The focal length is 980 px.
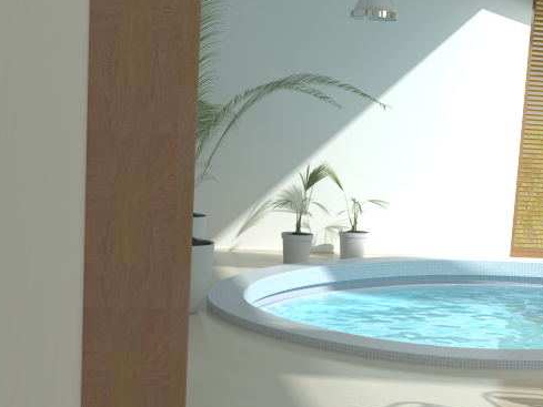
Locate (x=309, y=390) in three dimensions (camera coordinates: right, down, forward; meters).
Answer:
(0.25, 1.26, 6.55)

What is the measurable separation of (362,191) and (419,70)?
1.82m

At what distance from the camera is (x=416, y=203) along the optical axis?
13.7 metres

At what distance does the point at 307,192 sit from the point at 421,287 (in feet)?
6.80

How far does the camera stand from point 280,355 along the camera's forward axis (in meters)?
7.52

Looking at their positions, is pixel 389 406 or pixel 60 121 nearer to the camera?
pixel 60 121

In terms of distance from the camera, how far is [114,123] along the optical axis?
110 inches

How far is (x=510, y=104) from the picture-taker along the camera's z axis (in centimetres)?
1377

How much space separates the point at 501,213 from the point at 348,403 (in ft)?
26.8

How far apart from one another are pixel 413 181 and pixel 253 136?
91.1 inches

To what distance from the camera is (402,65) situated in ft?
44.2

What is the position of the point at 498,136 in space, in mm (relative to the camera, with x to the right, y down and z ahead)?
(3183, -936, 13795)

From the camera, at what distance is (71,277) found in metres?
1.87

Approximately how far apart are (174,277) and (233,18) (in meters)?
10.6

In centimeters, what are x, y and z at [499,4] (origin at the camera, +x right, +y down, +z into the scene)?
(313, -272, 1362)

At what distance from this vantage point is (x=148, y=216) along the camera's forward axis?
2826 mm

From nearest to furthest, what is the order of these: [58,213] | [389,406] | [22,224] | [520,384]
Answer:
[22,224] < [58,213] < [389,406] < [520,384]

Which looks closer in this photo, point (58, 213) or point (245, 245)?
point (58, 213)

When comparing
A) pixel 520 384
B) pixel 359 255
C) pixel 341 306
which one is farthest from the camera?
pixel 359 255

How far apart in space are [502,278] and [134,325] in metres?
11.0

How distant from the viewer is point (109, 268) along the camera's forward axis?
9.26 ft

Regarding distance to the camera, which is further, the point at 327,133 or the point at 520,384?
the point at 327,133

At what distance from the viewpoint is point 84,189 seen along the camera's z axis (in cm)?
271
